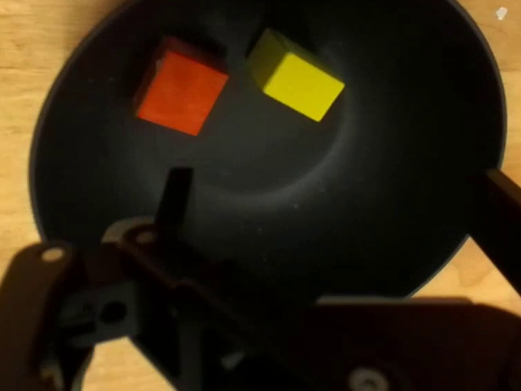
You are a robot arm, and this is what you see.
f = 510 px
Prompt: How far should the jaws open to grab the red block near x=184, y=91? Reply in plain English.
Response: A grasp on the red block near x=184, y=91 requires a jaw opening of about 2.7 cm.

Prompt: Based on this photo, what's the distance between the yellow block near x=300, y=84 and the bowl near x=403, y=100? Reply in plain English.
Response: The vector from the yellow block near x=300, y=84 to the bowl has a length of 5.2 cm.

